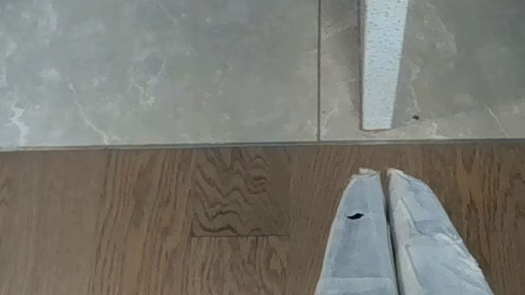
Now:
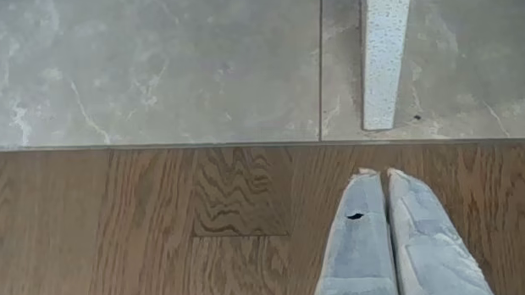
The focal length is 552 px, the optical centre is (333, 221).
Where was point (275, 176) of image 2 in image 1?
[274, 176]
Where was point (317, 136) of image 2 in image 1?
[316, 136]
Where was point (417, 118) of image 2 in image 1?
[416, 118]
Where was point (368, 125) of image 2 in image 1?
[367, 125]
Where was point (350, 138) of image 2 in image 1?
[348, 138]
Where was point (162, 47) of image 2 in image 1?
[160, 46]
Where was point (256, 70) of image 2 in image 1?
[255, 70]
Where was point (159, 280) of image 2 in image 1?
[157, 280]
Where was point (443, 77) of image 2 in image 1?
[441, 77]
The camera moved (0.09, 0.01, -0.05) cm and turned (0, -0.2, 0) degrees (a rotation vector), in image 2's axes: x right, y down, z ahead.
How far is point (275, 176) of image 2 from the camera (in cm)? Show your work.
In image 1: (274, 176)
Lens distortion: small
Corrected for the turn = (274, 176) rotated by (0, 0.2, 0) degrees = (276, 176)
Disparity in x = 276 − 275 = 1 px, too small to triangulate
Estimated depth ≈ 76.4 cm
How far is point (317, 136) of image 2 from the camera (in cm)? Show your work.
In image 1: (316, 136)
Lens distortion: small
Corrected for the turn = (316, 136) rotated by (0, 0.2, 0) degrees = (318, 136)
Disparity in x = 318 − 317 = 1 px, too small to triangulate
Estimated depth ≈ 78.2 cm
